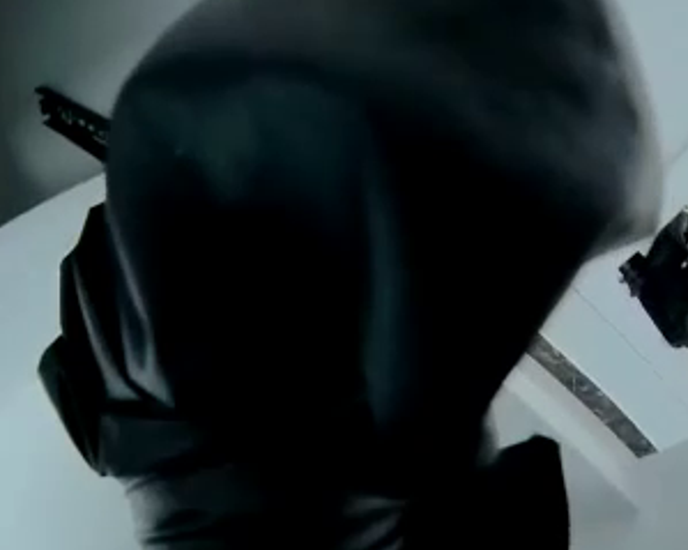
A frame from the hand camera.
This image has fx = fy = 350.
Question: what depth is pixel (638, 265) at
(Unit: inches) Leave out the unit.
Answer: 39.0

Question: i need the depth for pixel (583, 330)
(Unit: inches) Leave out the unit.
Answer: 41.3

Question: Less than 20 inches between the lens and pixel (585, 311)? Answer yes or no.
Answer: No

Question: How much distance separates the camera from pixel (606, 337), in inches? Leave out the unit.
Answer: 40.1

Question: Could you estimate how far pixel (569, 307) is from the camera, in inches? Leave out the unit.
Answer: 41.3

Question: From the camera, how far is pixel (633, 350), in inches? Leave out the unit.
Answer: 38.6

